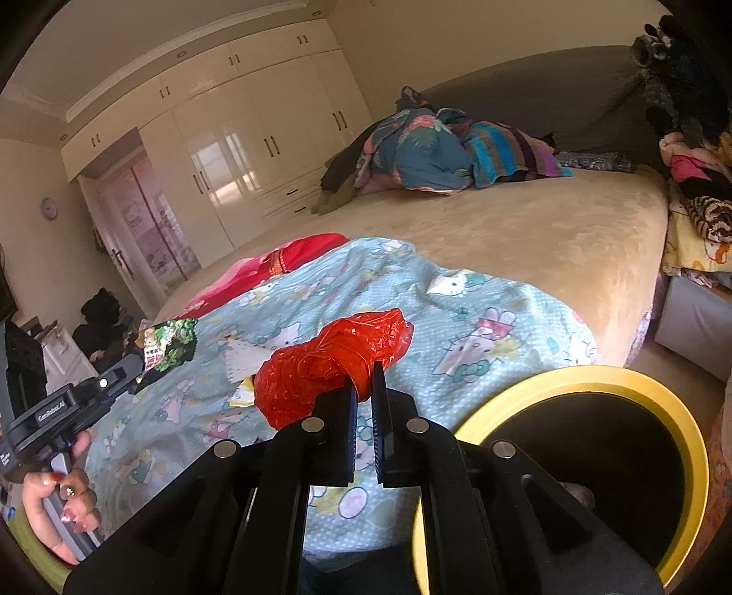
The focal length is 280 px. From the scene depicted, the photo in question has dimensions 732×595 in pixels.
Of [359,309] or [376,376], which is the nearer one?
[376,376]

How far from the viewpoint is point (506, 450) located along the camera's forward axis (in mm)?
61

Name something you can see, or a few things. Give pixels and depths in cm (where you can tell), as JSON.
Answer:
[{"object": "red cloth", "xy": [293, 256], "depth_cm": 82.6}, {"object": "crumpled red plastic bag", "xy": [330, 362], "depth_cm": 11.2}, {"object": "beige bed", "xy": [526, 238], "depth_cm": 52.4}, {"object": "yellow-rimmed bin", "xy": [641, 389]}]

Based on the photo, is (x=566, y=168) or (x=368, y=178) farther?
(x=368, y=178)

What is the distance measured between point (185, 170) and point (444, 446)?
3.035m

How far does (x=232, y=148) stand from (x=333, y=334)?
2939 millimetres

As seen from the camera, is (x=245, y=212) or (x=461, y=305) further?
(x=245, y=212)

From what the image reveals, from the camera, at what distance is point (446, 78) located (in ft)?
5.293

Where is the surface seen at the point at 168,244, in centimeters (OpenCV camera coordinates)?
(-251.1, -71.9, 291.5)

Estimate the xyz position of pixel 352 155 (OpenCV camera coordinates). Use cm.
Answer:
(-6.4, -85.2, 150.4)

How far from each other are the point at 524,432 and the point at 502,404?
0.122ft

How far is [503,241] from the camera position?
554mm

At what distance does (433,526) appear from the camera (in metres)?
0.043

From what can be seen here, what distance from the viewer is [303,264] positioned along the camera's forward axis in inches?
31.09

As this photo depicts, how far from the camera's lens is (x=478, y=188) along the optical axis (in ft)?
3.178

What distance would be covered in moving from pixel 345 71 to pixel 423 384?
346.4 centimetres

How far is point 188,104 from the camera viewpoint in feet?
6.175

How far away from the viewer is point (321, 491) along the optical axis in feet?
0.757
